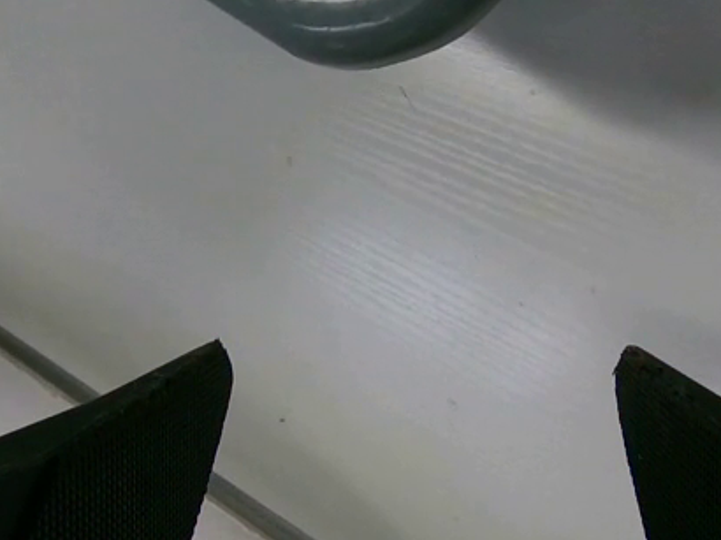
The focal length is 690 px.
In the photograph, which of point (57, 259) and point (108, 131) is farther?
point (57, 259)

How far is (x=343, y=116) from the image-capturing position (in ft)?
1.06

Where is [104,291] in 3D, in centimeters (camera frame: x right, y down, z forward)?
(-15.4, 1.3, 44.1)

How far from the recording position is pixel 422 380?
1.072 feet

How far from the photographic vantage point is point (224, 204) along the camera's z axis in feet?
1.22

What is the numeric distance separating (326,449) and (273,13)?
0.26 metres

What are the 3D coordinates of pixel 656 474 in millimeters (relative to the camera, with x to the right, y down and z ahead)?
(51, 35, 113)

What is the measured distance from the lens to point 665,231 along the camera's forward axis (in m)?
0.25

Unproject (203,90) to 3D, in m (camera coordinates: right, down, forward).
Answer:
(-0.079, -0.092, 0.365)

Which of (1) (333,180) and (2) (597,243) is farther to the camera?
(1) (333,180)

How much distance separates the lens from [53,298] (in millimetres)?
471

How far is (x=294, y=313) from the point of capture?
362 millimetres

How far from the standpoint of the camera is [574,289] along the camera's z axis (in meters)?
0.28

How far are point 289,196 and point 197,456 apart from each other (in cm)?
22.5

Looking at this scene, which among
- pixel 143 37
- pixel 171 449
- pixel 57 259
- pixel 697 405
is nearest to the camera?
pixel 697 405

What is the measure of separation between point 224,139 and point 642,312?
22.3 centimetres

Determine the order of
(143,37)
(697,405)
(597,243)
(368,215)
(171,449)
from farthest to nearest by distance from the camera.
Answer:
(143,37) → (368,215) → (597,243) → (171,449) → (697,405)

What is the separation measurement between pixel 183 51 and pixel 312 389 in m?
0.19

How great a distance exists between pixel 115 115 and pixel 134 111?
1.6cm

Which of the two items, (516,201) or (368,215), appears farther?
(368,215)

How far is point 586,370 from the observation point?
0.28 m

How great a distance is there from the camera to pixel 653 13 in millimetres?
239
